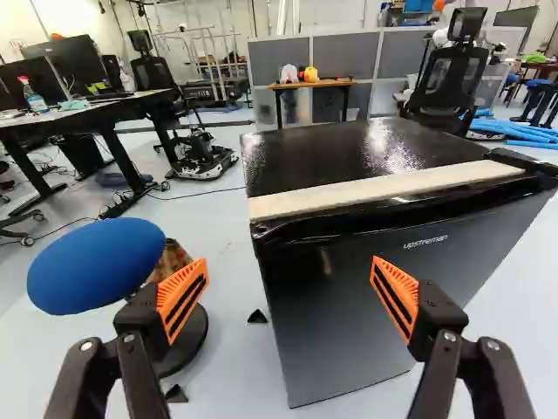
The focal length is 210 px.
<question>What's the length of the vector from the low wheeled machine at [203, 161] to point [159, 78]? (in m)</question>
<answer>0.84</answer>
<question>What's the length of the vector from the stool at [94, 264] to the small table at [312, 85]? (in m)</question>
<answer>2.60</answer>
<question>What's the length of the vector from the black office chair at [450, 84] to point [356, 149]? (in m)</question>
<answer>1.63</answer>
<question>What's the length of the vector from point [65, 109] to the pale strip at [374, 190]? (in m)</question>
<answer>1.79</answer>
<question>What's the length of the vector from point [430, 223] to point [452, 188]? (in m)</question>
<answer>0.06</answer>
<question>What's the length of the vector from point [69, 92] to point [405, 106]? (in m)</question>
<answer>2.54</answer>
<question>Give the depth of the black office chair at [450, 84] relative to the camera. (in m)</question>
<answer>1.41</answer>
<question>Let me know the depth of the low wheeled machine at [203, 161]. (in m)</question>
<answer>2.09</answer>
